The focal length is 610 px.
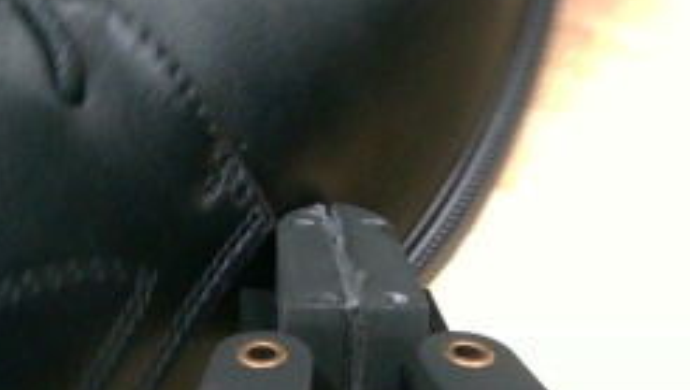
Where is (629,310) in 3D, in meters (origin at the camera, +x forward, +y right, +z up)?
(0.123, 0.054, -0.022)

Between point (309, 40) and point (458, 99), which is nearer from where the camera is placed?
point (309, 40)

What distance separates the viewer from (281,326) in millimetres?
78

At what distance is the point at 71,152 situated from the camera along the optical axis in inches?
2.94

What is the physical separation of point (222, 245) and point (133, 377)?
0.02 metres

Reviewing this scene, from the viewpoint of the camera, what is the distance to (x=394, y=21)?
0.10 metres

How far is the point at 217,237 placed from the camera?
88 millimetres

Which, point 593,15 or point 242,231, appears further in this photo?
point 593,15

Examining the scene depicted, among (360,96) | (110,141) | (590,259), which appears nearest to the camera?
(110,141)

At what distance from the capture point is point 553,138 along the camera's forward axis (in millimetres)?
137

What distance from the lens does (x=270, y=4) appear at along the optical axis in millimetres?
89

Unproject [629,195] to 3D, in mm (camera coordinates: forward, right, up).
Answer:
(130, 57, 0)

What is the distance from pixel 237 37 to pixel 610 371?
9.3cm

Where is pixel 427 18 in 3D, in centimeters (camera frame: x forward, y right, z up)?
(10.3, 1.3, 2.9)

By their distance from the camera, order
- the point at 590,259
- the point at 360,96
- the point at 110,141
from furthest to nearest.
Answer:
the point at 590,259
the point at 360,96
the point at 110,141

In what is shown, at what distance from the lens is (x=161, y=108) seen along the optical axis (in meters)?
0.08

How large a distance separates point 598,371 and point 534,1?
2.97 inches

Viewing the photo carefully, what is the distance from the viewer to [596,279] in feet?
0.41

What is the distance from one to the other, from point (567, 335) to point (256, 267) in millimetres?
67

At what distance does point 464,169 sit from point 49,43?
76 mm

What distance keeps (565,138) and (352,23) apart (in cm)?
6.3

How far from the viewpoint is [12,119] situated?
71mm

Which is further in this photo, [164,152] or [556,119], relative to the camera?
[556,119]
